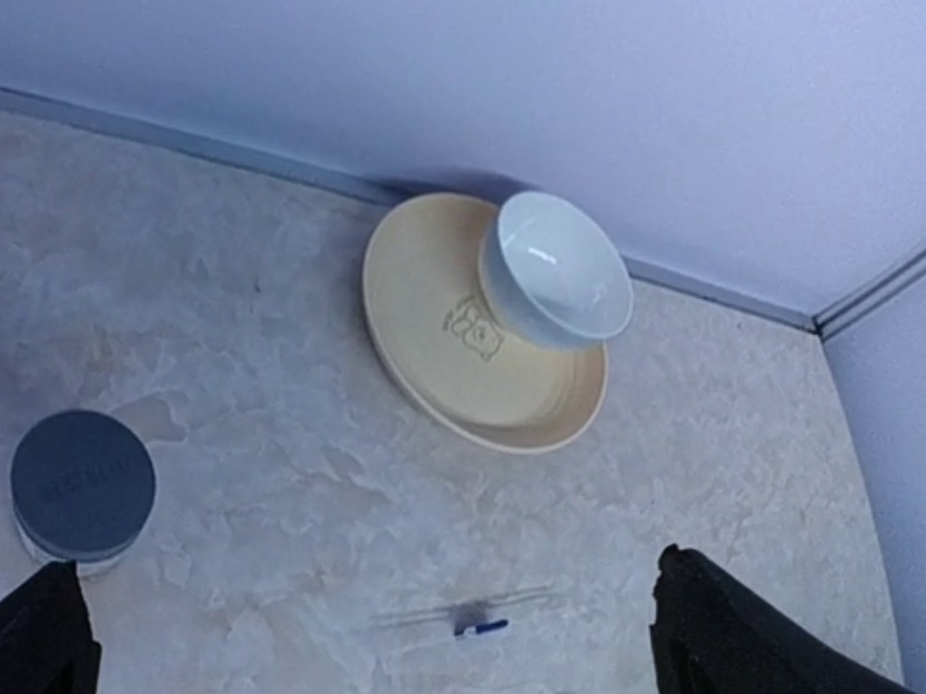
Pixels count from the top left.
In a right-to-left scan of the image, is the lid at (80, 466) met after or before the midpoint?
After.
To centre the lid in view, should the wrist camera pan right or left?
Left.
